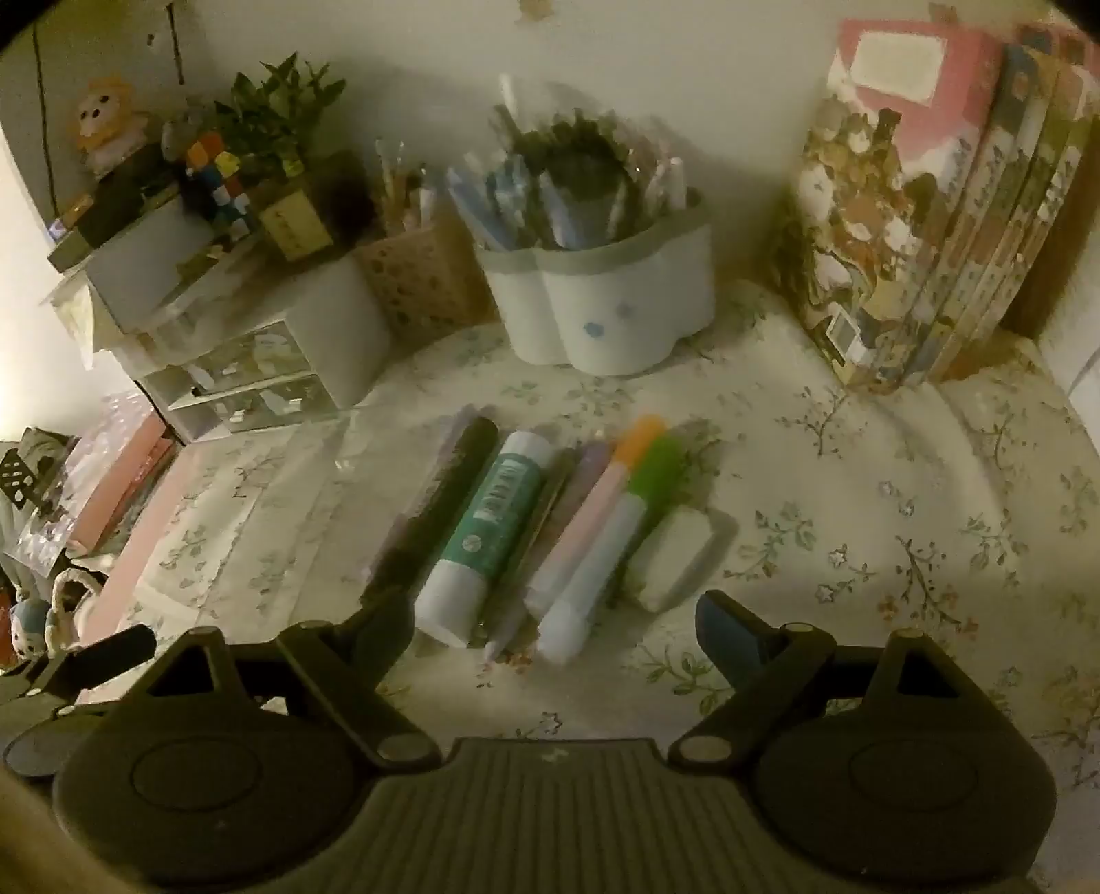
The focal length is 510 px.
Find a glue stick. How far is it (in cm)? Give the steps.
Pixel: (475, 553)
Endpoints: (458, 523), (510, 548)
Apparent span = sqrt((510 - 458)**2 + (548 - 523)**2) = 58 px
Actual span ~ 2.6 cm
Depth = focal length * actual span / apparent span = 510 * 2.6 / 58 = 22.9 cm
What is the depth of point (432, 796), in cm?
4.6
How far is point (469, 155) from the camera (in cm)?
27.9
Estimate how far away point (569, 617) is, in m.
0.189
